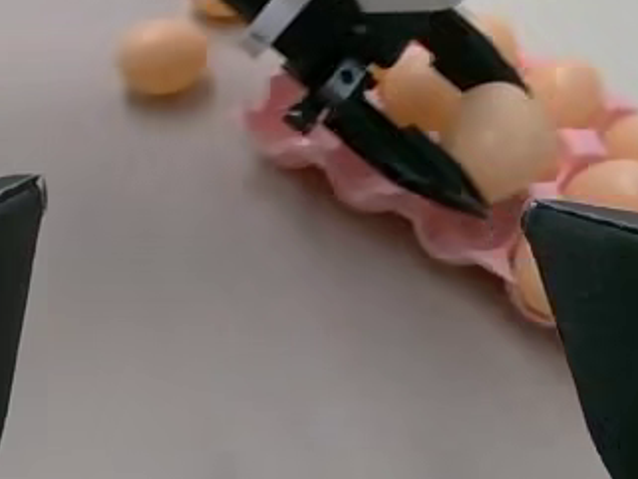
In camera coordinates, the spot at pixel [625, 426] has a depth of 3.5 inches.
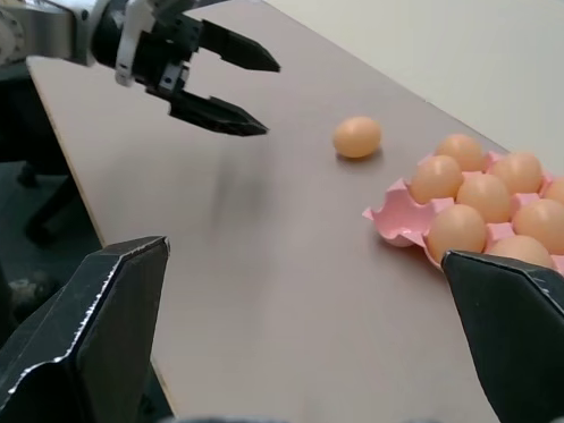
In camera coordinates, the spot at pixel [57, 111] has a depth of 20.4 inches.
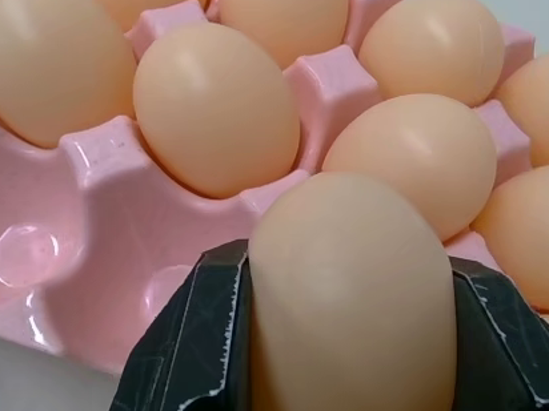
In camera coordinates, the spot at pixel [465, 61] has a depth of 5.6 inches.
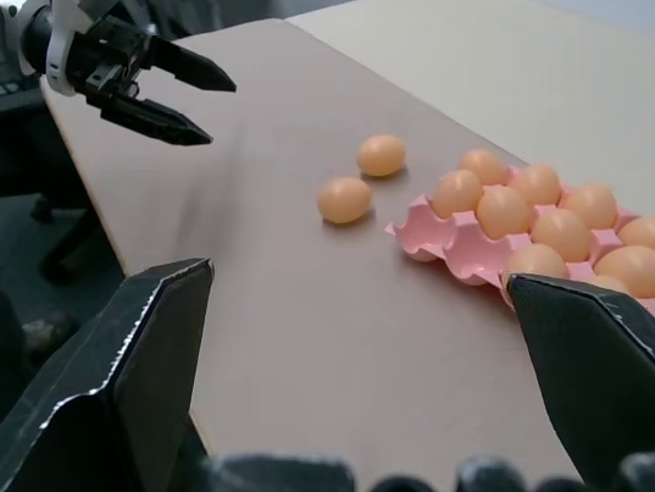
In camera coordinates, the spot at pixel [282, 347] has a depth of 13.0 inches.
